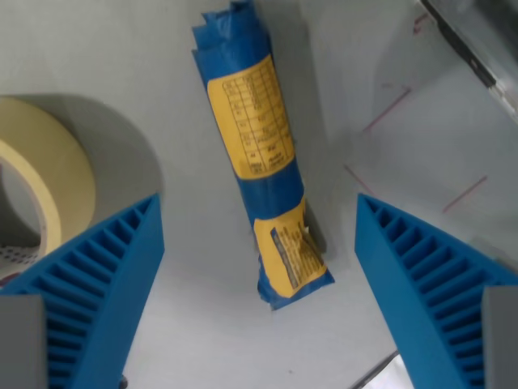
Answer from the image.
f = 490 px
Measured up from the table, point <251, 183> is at 3.1 cm.
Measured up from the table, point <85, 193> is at 1.5 cm.
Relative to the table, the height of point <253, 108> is 3.4 cm.
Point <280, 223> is 3.2 cm above the table.
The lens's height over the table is 24.5 cm.
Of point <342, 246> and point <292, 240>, point <292, 240> is higher.
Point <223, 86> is 3.1 cm above the table.
